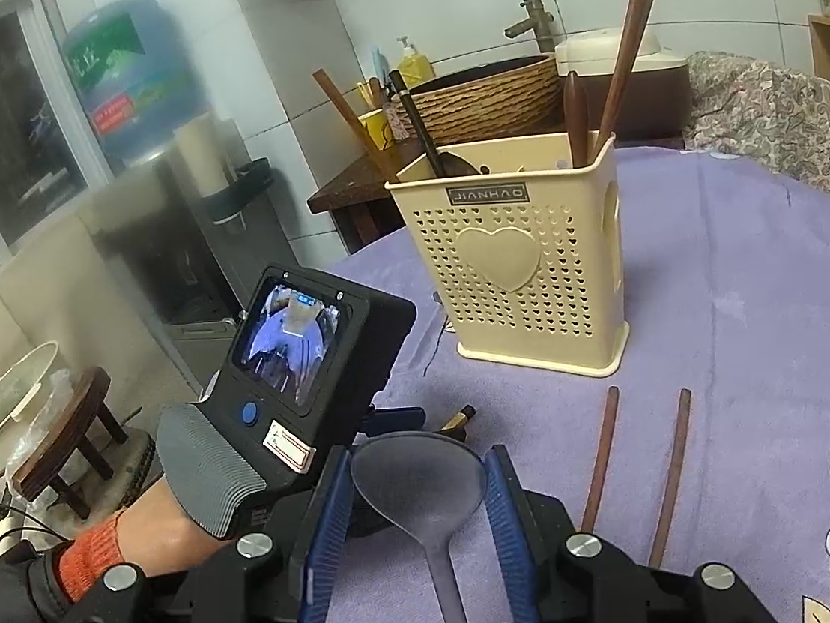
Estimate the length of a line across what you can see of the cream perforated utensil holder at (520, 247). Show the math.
Actual span ~ 16.5 cm
Edges: (498, 140), (516, 364)
Apparent span = sqrt((516 - 498)**2 + (364 - 140)**2) = 225 px
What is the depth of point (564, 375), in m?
0.319
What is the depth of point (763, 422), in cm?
22.4
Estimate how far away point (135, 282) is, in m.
1.058
